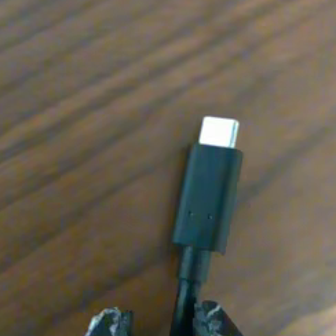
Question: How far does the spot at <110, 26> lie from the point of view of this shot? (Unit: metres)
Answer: 0.105

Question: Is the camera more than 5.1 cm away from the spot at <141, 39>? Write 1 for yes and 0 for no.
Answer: 1

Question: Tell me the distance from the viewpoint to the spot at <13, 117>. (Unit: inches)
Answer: 3.9

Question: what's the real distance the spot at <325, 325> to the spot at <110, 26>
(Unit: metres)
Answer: 0.089

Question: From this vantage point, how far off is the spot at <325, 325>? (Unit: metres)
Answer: 0.111

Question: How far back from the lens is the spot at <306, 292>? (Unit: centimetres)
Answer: 11.1

